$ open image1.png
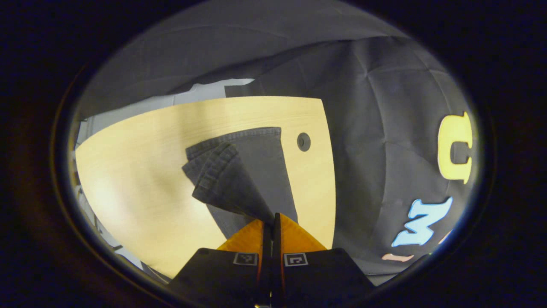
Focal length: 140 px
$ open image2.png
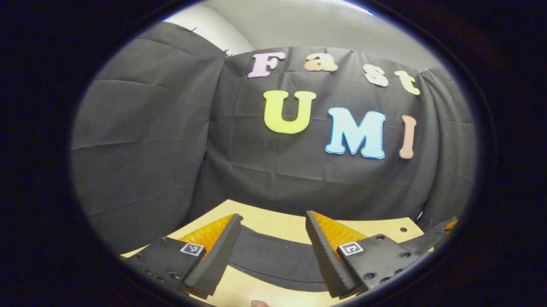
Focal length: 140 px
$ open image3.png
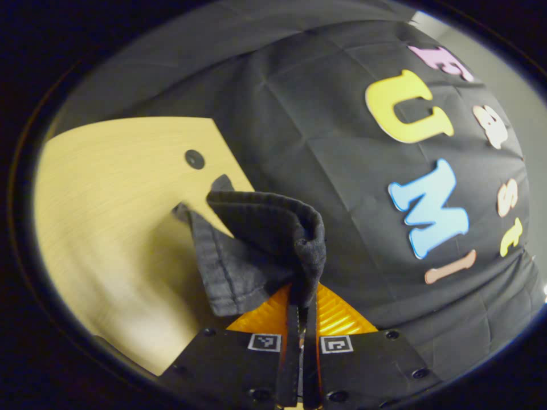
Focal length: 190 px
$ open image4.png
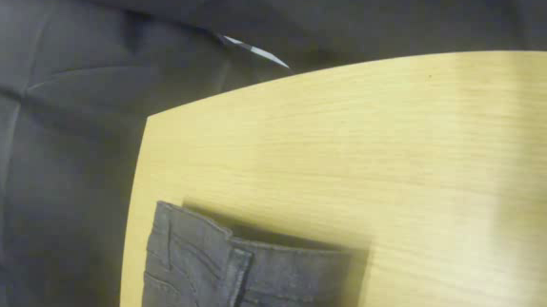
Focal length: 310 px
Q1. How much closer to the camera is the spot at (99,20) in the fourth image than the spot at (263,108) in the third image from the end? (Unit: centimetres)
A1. 50.1

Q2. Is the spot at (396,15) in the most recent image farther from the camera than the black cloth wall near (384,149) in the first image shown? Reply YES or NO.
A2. NO

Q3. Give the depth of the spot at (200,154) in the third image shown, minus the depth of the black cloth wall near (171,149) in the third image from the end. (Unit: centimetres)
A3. -39.4

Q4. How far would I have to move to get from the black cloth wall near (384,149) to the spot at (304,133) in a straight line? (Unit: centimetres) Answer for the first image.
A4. 43.7

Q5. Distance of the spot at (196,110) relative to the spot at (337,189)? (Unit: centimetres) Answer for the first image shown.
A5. 80.5

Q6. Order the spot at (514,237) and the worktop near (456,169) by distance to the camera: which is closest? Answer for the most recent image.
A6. spot at (514,237)

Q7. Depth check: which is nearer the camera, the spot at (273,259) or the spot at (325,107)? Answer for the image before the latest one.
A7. spot at (273,259)

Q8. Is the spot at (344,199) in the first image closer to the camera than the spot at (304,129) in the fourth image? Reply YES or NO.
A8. NO

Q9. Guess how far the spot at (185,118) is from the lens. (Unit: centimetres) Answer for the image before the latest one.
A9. 45.3

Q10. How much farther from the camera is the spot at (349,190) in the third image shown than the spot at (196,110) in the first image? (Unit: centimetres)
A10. 40.5

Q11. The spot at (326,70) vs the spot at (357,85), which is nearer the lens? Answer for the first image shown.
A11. spot at (357,85)

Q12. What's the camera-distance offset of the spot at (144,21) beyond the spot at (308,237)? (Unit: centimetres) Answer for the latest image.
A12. 31.1

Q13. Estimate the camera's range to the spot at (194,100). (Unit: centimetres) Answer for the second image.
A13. 96.0

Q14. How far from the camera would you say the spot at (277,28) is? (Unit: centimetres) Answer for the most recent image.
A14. 49.2

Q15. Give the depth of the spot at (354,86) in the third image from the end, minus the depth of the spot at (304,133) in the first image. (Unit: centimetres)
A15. 27.8

